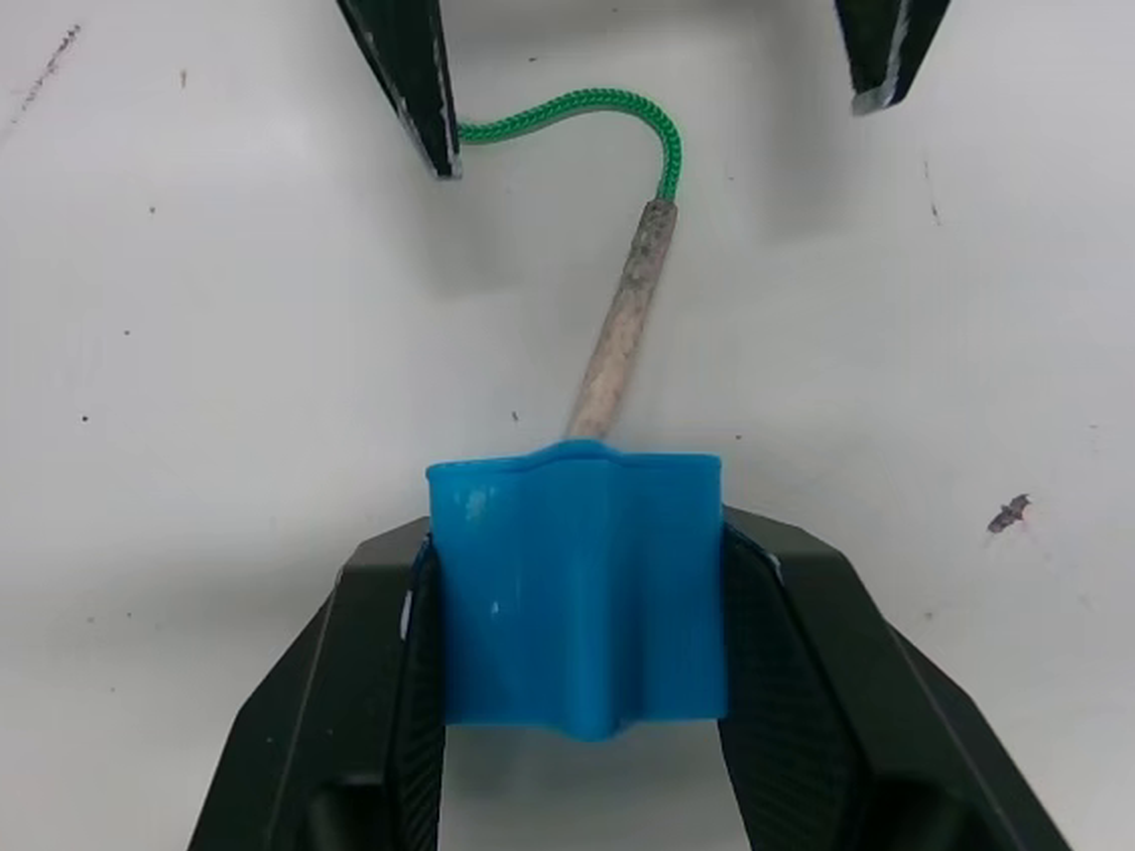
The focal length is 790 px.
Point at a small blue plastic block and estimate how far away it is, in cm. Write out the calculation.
Position in the image: (581, 549)
Edge pixels: (571, 440), (589, 738)
Size in the image = sqrt((589 - 571)^2 + (738 - 440)^2) = 299 px
Real size ≈ 3.0 cm
Depth = focal length * real size / size in the image = 790 * 3.0 / 299 = 7.9 cm
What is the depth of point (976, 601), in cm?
10.5
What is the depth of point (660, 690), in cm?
8.3
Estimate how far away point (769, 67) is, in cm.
11.2
